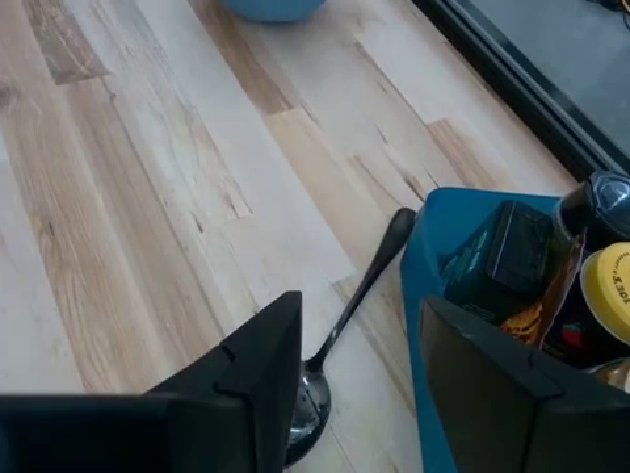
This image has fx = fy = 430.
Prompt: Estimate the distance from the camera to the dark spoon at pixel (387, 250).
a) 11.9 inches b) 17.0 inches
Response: a

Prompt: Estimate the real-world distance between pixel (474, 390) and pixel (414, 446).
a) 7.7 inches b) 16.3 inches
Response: a

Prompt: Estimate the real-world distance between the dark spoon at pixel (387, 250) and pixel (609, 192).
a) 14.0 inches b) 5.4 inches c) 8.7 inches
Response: b

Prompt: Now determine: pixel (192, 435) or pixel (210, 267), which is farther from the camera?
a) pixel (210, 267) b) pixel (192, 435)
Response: a

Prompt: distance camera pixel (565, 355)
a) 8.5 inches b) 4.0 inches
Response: a

